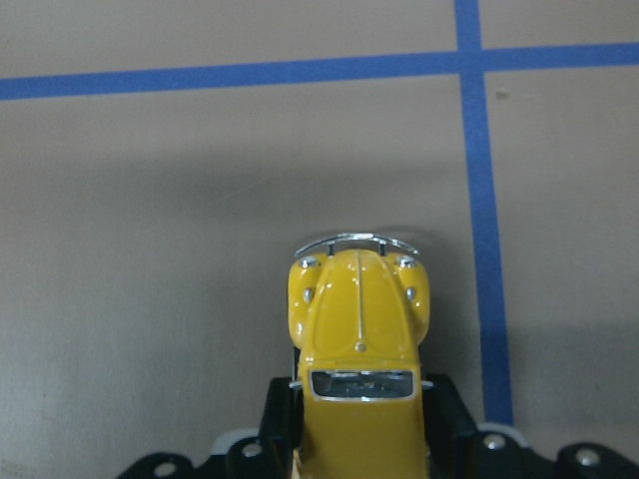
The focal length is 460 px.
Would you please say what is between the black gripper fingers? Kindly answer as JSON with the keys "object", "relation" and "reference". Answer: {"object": "yellow toy car", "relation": "between", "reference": "black gripper fingers"}
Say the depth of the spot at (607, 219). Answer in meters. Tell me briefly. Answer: About 0.18 meters from the camera.
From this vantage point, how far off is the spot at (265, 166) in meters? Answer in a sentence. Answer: I'd estimate 0.19 meters.
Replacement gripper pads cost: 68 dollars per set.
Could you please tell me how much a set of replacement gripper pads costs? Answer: 68 dollars
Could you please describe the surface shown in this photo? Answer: A plain greyish surface with blue lines
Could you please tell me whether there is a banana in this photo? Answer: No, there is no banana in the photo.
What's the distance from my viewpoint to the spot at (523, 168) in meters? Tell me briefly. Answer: 0.19 meters.
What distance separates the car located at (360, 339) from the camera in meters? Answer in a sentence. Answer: The depth is 0.14 meters.
